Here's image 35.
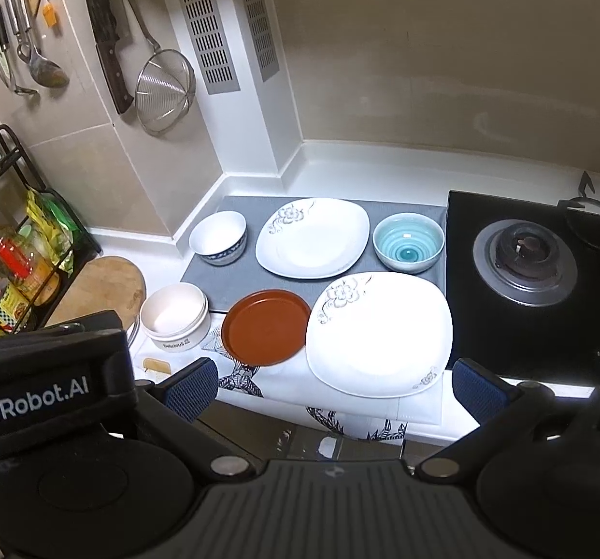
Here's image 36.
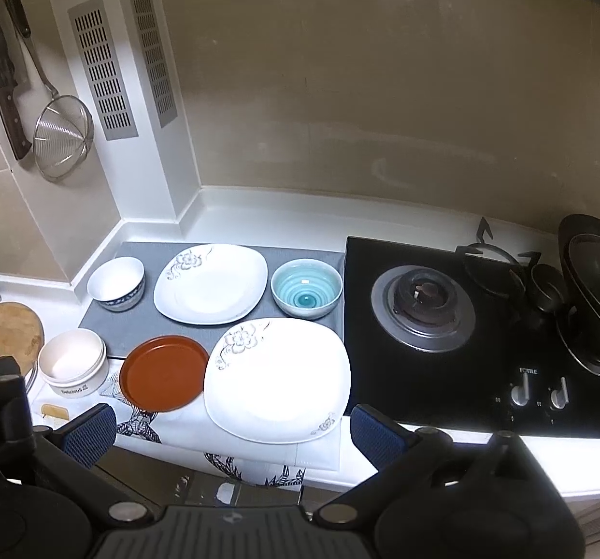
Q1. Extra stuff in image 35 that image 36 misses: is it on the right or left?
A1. left

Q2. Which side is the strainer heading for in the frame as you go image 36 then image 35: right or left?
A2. right

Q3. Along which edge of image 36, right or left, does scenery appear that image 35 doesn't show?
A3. right

